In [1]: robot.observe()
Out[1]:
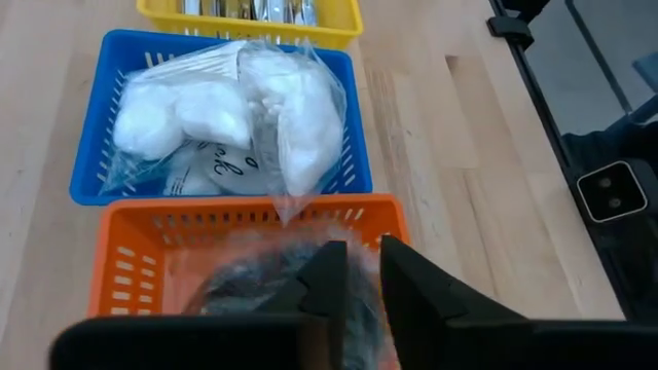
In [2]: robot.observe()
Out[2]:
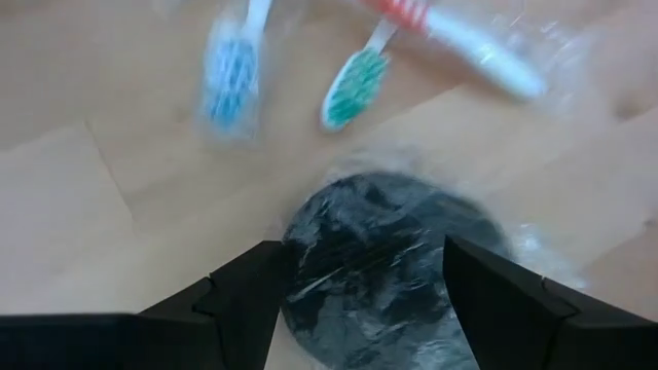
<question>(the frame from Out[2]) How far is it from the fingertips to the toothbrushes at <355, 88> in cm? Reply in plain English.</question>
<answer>Close to 5.8 cm.</answer>
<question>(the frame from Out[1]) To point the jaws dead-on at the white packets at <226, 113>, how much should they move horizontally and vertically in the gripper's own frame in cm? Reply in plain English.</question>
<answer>Move 6.7 cm to the left and 3.3 cm up to align with the white packets at <226, 113>.</answer>
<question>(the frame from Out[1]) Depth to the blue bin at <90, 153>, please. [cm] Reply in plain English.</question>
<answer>The camera is 16.9 cm from the blue bin at <90, 153>.</answer>
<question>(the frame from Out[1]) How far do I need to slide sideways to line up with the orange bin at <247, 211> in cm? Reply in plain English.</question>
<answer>Approximately 5.6 cm to the left.</answer>
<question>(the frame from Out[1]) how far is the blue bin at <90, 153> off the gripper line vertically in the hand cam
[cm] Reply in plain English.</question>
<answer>Should be 1.5 cm up.</answer>
